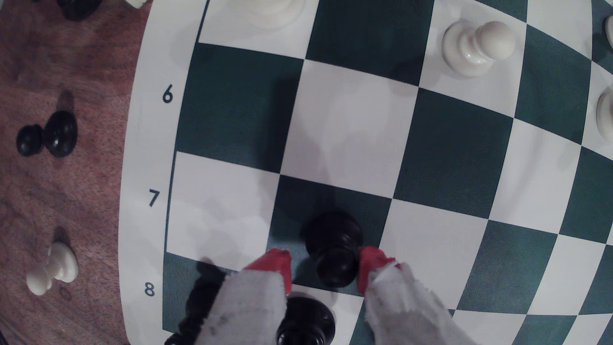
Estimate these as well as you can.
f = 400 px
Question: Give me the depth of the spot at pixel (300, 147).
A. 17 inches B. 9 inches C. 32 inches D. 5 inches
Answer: D. 5 inches

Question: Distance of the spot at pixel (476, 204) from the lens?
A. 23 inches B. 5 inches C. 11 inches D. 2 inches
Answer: B. 5 inches

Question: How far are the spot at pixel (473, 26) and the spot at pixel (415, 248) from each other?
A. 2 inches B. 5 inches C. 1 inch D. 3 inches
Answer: D. 3 inches

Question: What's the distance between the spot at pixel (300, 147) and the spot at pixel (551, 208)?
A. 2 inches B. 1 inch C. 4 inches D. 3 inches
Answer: C. 4 inches

